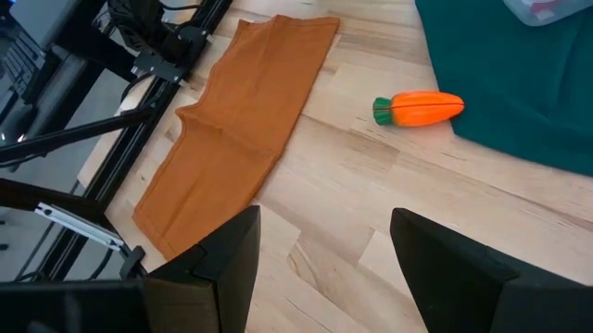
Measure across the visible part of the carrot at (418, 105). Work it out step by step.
Actual size ≈ 3.6 cm
Opposite edges: (417, 92), (420, 126)
Size in pixels = √((420 - 417)² + (126 - 92)²) = 34 px
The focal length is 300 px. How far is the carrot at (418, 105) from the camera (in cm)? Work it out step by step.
Depth = focal length × actual size / size in pixels = 300 × 3.6 / 34 = 31.8 cm
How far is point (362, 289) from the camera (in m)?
0.316
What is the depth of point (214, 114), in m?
0.523
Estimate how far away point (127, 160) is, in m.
0.606
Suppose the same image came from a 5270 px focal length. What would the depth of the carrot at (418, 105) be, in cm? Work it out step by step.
Depth = focal length × actual size / size in pixels = 5270 × 3.6 / 34 = 558.0 cm
